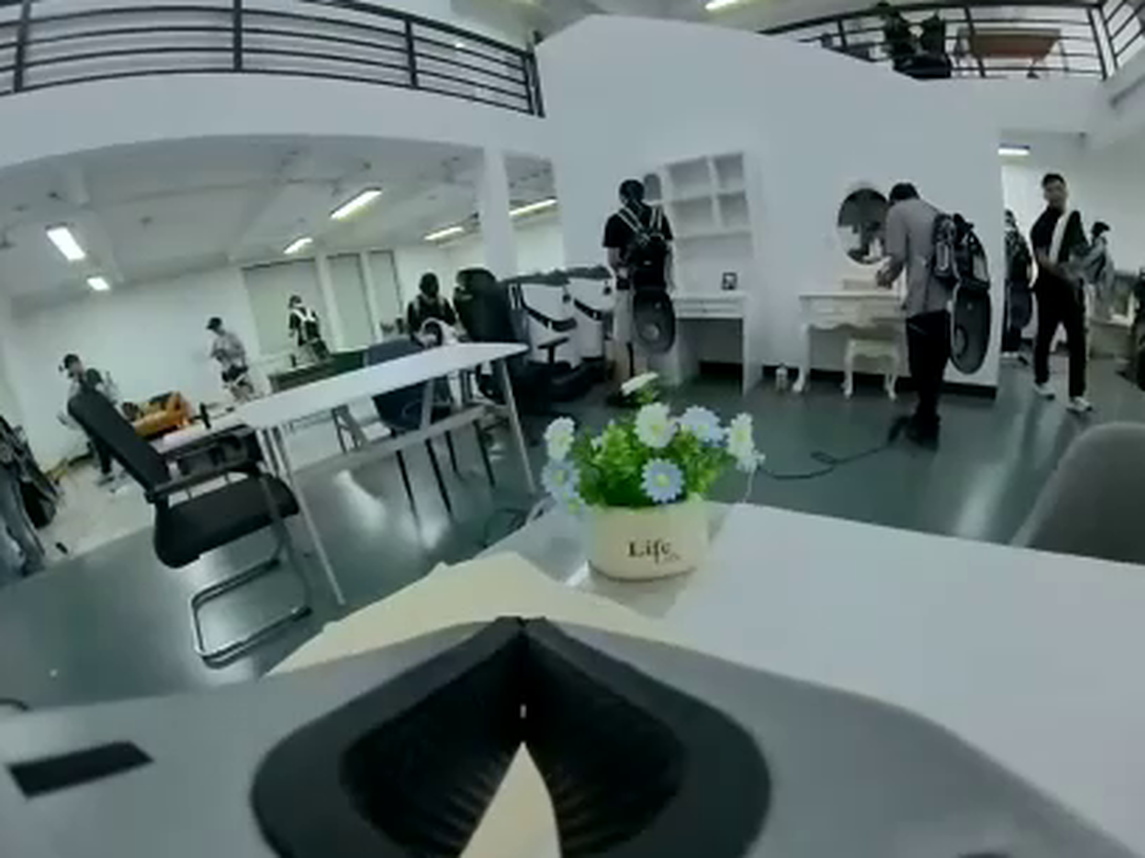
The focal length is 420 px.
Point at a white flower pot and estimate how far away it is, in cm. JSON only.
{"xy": [648, 541], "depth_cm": 38.7}
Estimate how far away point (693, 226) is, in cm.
340.9
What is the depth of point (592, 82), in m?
3.60
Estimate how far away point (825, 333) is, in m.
2.89
